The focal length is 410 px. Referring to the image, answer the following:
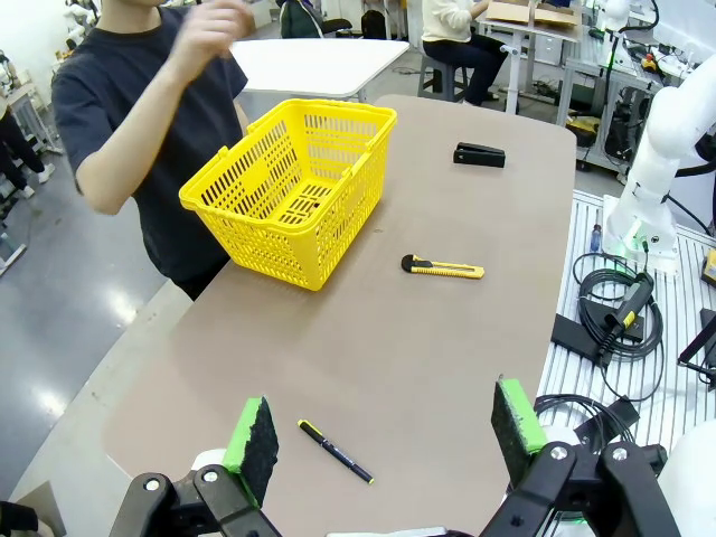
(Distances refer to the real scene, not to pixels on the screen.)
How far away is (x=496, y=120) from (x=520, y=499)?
111.1 cm

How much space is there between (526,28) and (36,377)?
319.4cm

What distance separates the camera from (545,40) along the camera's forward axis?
3.179 m

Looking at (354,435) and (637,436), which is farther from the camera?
(637,436)

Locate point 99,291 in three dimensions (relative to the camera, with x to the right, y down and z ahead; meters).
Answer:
(-1.474, 0.110, 1.989)

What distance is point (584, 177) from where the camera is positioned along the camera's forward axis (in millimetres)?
2104

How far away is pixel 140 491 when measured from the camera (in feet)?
0.270

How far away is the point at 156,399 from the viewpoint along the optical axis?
582 millimetres

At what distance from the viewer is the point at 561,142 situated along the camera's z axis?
93.4cm

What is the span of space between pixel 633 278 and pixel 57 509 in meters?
2.227

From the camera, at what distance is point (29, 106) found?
10.057ft

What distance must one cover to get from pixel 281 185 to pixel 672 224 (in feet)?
3.129

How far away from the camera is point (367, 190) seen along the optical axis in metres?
0.727

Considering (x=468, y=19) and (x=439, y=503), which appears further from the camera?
(x=468, y=19)

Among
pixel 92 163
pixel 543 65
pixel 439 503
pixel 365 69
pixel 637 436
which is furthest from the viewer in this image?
pixel 543 65

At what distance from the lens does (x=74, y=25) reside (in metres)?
3.291

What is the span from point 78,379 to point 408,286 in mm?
1800

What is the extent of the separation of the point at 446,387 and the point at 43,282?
2.681 meters

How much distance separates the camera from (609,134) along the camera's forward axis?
2007 millimetres

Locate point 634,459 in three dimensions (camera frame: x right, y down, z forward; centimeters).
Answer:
(7.3, 4.9, 8.0)

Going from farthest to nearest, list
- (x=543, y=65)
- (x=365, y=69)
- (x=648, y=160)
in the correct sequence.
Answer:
(x=543, y=65) > (x=365, y=69) > (x=648, y=160)

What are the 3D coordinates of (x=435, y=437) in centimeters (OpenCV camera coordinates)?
(10.7, 22.5, 51.2)

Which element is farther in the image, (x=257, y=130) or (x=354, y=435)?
(x=257, y=130)
